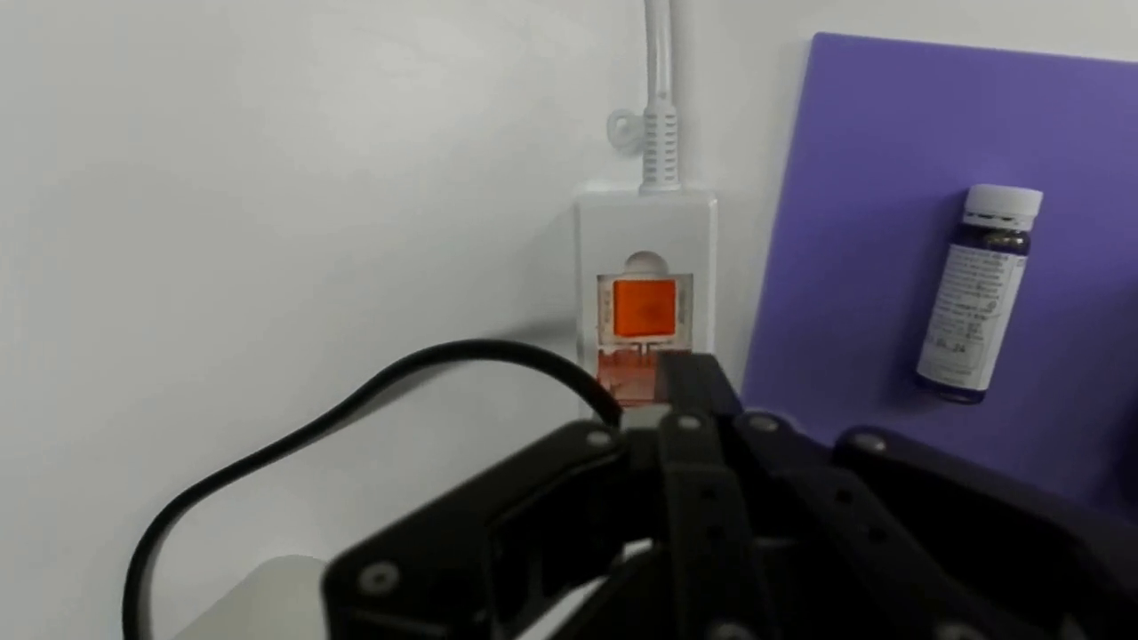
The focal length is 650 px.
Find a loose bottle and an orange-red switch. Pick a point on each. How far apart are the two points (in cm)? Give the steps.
Loose bottle: at (978, 293), depth ~ 22.9 cm
Orange-red switch: at (645, 308), depth ~ 22.8 cm
Offset in the image plane ~ 11.7 cm
Depth offset = 22.9 - 22.8 = 0.1 cm
Straight-line distance = sqrt(offset in the image plane**2 + depth offset**2) = sqrt(11.7**2 + 0.1**2) = 11.7 cm
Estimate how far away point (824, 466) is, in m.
0.106
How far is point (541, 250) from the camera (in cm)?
26.4
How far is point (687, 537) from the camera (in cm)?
8.8
